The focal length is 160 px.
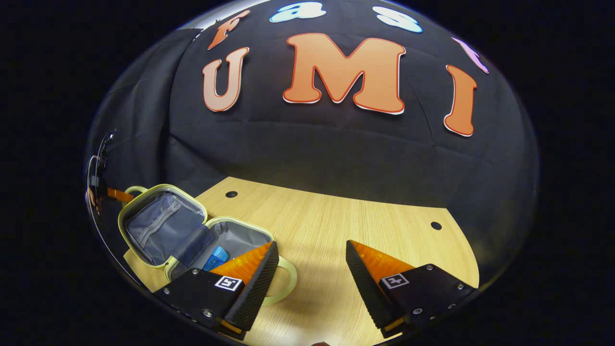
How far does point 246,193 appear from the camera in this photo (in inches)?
22.50

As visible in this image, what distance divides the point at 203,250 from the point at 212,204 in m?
0.254

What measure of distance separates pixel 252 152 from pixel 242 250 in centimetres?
38.6

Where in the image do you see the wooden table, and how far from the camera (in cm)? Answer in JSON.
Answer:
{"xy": [365, 226], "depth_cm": 44.7}

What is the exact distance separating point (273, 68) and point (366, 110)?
321 millimetres

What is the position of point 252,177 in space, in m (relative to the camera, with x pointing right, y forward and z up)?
(-0.251, 0.626, -0.002)

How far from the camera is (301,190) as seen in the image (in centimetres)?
60.6

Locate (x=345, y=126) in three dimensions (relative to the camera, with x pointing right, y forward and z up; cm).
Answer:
(9.8, 41.4, 16.5)

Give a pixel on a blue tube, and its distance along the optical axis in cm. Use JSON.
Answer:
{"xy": [216, 257], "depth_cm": 26.0}

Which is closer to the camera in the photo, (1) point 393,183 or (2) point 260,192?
(1) point 393,183

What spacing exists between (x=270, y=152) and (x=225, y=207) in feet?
0.916

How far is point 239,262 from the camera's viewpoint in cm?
9.7

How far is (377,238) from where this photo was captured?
1.304ft

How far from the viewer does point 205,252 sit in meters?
0.277

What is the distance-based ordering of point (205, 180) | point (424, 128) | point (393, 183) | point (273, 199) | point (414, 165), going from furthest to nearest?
1. point (205, 180)
2. point (273, 199)
3. point (393, 183)
4. point (414, 165)
5. point (424, 128)

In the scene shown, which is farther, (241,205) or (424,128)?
(241,205)

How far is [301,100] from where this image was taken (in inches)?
15.60

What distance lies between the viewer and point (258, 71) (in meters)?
0.366

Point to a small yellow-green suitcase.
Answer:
[161, 226]

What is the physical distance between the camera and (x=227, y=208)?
1.579 ft
